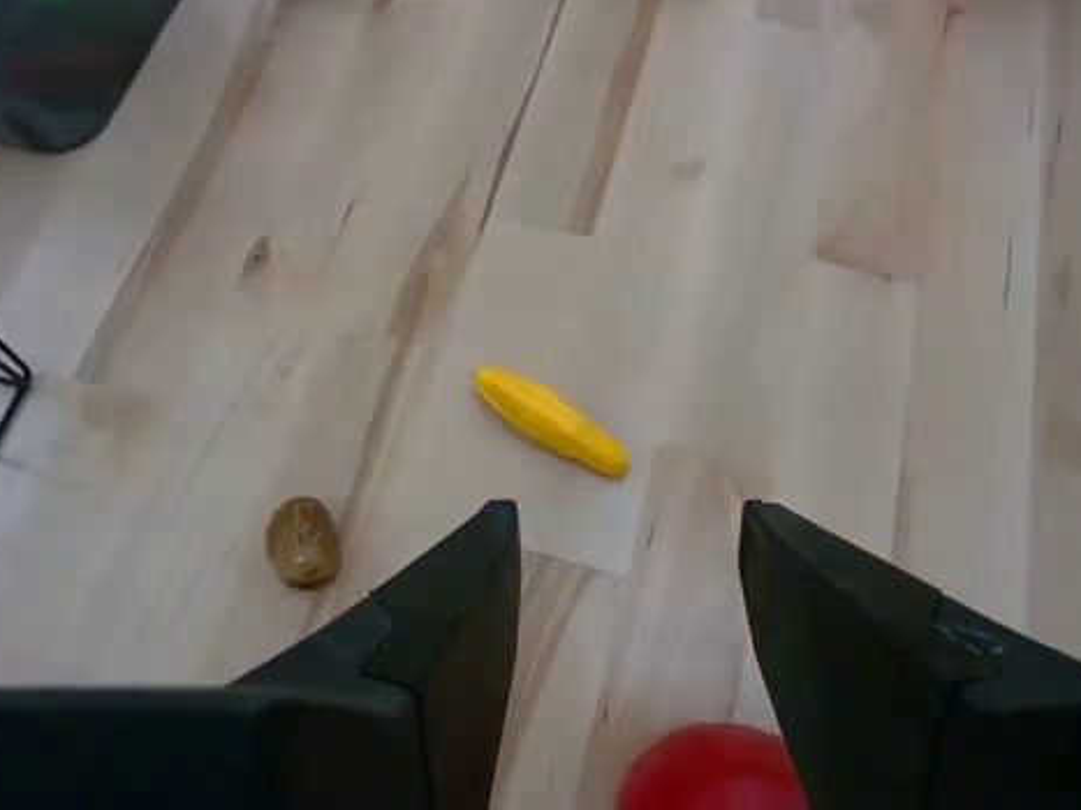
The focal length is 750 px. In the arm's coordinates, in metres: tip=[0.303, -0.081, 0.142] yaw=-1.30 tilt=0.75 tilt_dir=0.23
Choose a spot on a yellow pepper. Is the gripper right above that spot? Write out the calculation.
Yellow pepper: pixel (552, 422)
Where the gripper would land: (579, 634)
Error right in the image: about -0.010 m
Error up in the image: about 0.069 m
Image right, in the arm's axes = (cos(yaw), sin(yaw)) = (cos(-1.30), sin(-1.30)) = (0.267, -0.964)
Image up, in the arm's axes = (-sin(yaw), cos(yaw)) = (0.964, 0.267)
Move = error right * image right + error up * image up = -0.010 * (0.267, -0.964) + 0.069 * (0.964, 0.267) = (0.064, 0.028) m
Goal = tip + move = (0.303, -0.081) + (0.064, 0.028) = (0.367, -0.053) m
Length of the move = sqrt(0.064^2 + 0.028^2) = 0.070 m
Lined up (within 0.02 m)? 0.070 >= 0.02, so no
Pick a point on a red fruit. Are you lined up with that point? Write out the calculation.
Red fruit: pixel (716, 771)
Where the gripper would land: (579, 634)
Error right in the image: about 0.034 m
Error up in the image: about -0.038 m
Image right, in the arm's axes = (cos(yaw), sin(yaw)) = (cos(-1.30), sin(-1.30)) = (0.267, -0.964)
Image up, in the arm's axes = (-sin(yaw), cos(yaw)) = (0.964, 0.267)
Move = error right * image right + error up * image up = 0.034 * (0.267, -0.964) + (-0.038) * (0.964, 0.267) = (-0.028, -0.043) m
Goal = tip + move = (0.303, -0.081) + (-0.028, -0.043) = (0.275, -0.124) m
Length of the move = sqrt((-0.028)^2 + (-0.043)^2) = 0.051 m
Lined up (within 0.02 m)? 0.051 >= 0.02, so no
